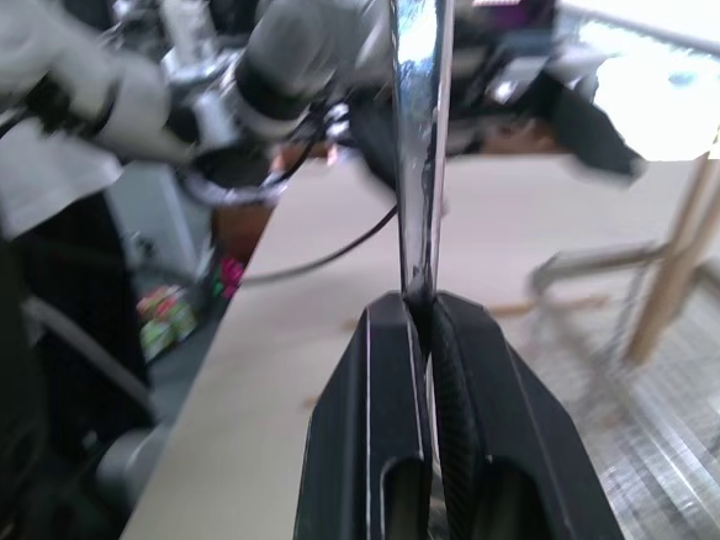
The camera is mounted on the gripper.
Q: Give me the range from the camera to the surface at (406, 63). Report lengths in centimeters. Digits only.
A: 8
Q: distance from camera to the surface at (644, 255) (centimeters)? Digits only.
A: 24
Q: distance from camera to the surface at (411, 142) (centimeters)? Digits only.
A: 8
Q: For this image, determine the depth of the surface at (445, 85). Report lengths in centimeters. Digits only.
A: 8
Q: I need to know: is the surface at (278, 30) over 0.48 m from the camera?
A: no
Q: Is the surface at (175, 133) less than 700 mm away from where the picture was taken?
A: yes
